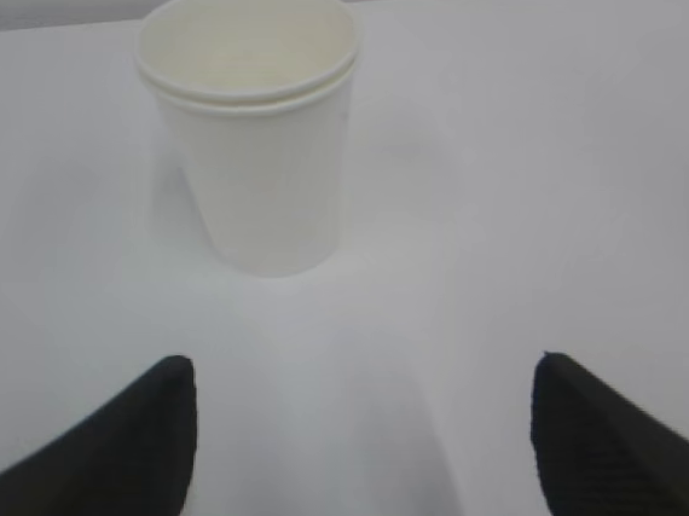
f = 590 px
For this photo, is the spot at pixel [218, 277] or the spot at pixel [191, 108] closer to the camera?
spot at pixel [191, 108]
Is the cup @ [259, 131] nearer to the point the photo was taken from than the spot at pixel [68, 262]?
Yes.
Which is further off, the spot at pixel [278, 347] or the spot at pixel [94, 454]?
spot at pixel [278, 347]
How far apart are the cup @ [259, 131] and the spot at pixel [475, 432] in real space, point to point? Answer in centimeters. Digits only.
11.4
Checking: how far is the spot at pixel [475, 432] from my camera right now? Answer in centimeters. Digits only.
18.8
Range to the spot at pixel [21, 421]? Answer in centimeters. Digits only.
19.2
